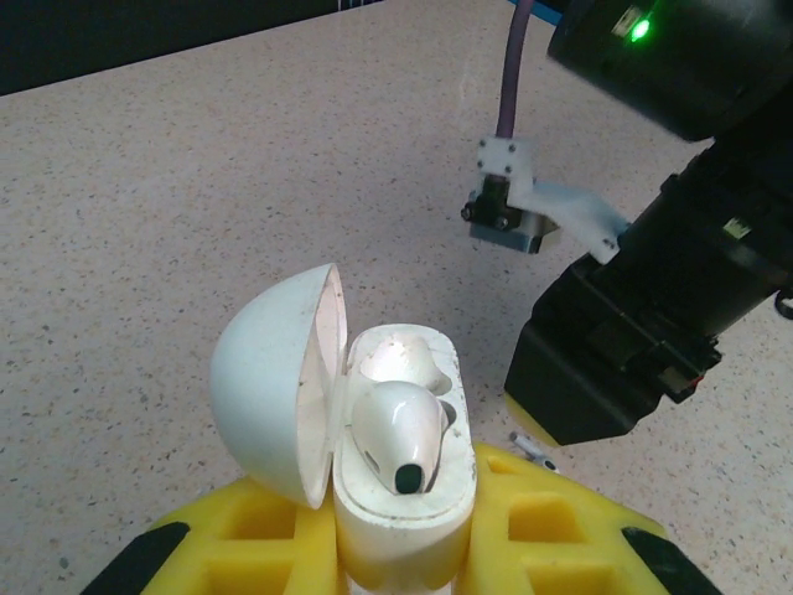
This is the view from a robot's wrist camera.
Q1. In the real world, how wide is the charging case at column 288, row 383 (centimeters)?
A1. roughly 4.5 cm

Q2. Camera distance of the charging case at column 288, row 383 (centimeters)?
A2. roughly 6.0 cm

